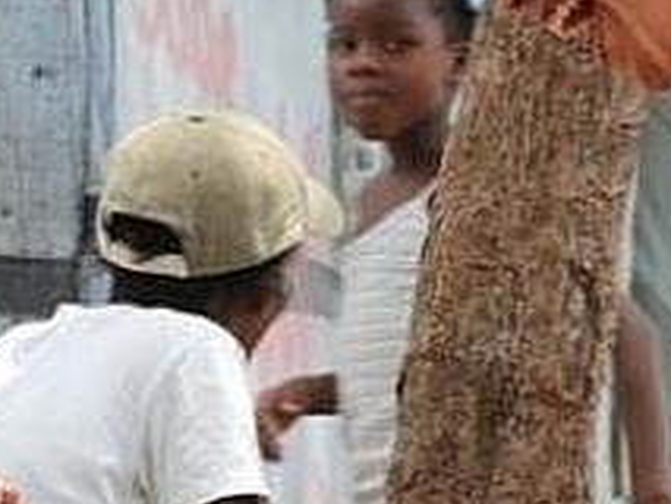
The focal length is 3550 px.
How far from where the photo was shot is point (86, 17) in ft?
18.7

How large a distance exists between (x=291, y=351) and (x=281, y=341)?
0.23 ft

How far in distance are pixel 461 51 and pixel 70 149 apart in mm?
644

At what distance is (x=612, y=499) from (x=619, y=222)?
15.2 feet

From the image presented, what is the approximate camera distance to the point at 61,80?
5.61m

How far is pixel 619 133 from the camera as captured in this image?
3.71m

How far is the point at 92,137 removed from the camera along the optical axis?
18.6ft

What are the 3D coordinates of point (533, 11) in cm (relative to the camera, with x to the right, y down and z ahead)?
(15, -18, 265)

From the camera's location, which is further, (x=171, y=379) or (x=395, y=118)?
(x=395, y=118)

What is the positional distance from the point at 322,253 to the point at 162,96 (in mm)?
970

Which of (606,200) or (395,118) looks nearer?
(606,200)

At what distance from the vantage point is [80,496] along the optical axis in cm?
424

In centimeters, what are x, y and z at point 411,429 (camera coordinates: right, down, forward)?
(8, 18, 366)

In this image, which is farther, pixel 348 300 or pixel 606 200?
pixel 348 300

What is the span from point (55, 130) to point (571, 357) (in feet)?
6.93

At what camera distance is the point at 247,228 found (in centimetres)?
464

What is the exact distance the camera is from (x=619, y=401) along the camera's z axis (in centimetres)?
580

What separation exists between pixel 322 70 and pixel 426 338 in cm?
385

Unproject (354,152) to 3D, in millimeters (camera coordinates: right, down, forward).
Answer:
(40, -212, 7609)

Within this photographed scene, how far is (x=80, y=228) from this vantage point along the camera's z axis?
5.62m

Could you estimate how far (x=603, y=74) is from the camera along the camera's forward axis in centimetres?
367
